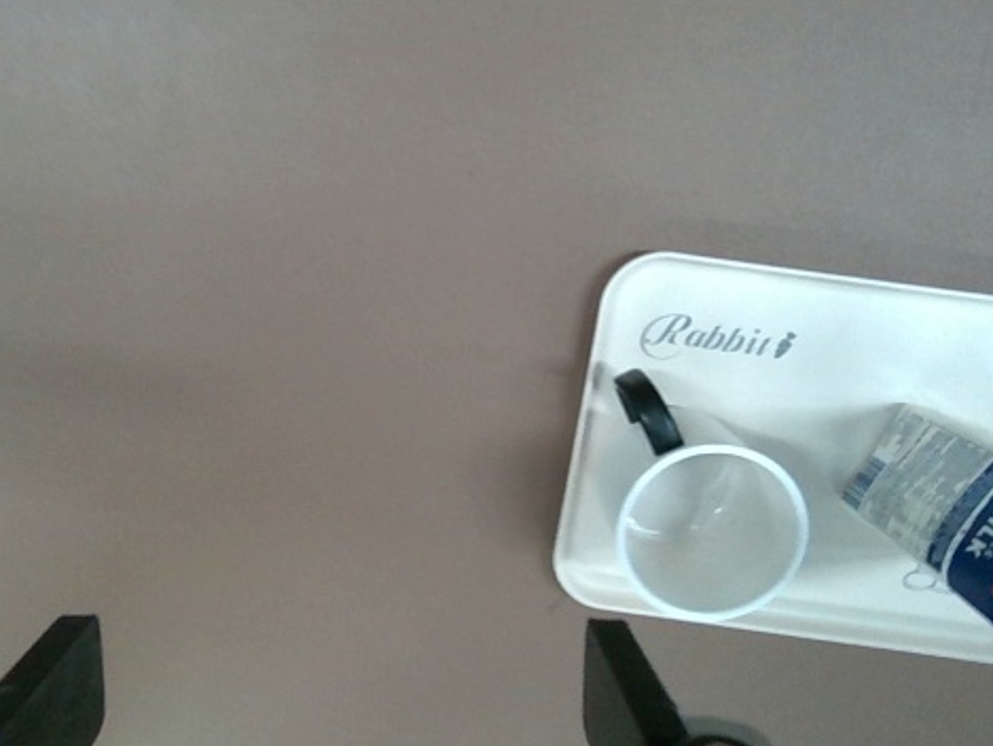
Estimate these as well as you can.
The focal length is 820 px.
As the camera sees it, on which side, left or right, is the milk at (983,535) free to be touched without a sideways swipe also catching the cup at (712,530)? right
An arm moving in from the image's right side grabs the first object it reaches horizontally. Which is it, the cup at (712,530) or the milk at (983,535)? the milk
